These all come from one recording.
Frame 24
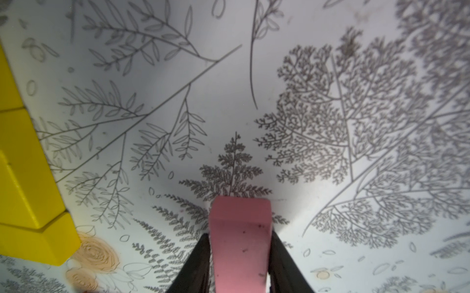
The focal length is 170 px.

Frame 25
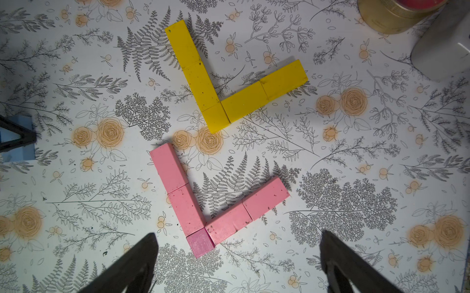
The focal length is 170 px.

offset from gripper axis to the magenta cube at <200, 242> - left: 51 mm, down: 123 mm
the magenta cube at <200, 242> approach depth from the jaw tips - 86 mm
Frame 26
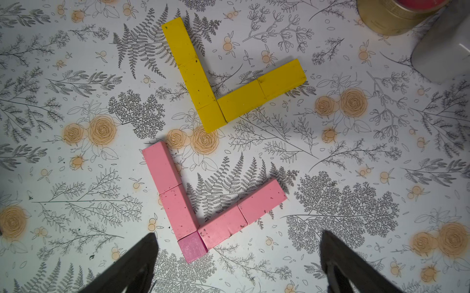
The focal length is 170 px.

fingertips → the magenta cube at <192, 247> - 152 mm
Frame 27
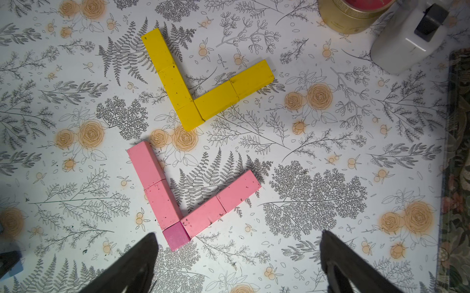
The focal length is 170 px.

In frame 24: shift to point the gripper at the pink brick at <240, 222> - right: 1 mm, up: 22 mm
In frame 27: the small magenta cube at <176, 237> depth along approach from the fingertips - 93 mm
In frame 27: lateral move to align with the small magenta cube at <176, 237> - left: 88 mm
